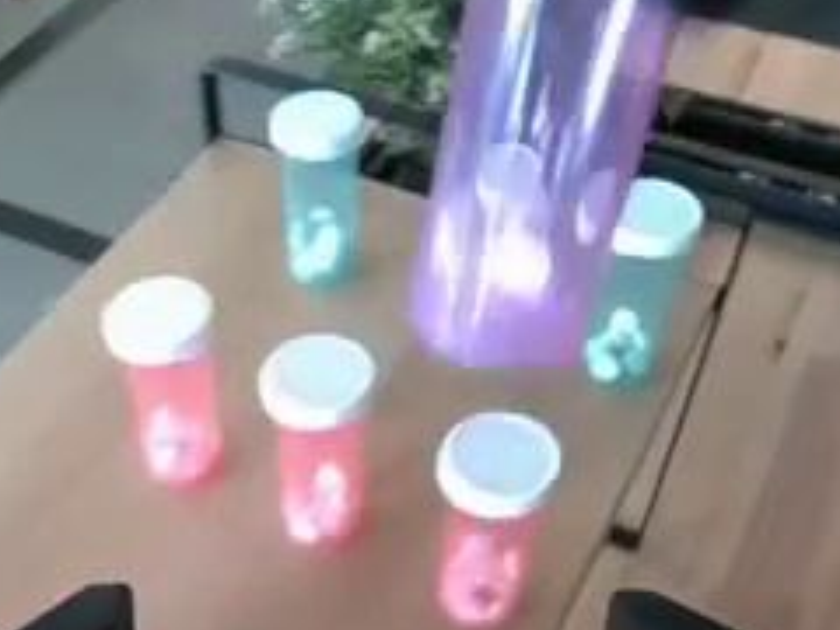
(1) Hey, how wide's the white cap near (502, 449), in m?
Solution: I'd say 0.027 meters.
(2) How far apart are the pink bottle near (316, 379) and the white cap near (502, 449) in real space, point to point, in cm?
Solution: Close to 4.9 centimeters.
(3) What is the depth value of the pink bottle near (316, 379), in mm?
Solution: Roughly 279 millimeters from the viewpoint.
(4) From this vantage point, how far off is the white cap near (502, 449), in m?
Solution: Maybe 0.261 meters.
